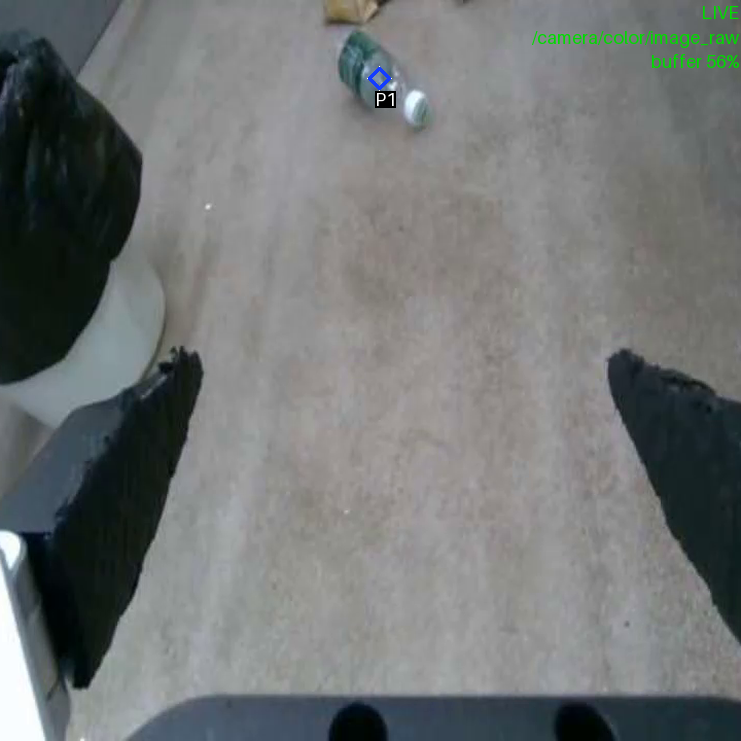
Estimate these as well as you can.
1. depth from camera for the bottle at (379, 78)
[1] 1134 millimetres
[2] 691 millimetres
[2] 691 millimetres
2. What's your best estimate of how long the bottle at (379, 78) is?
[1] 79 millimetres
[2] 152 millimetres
[2] 152 millimetres
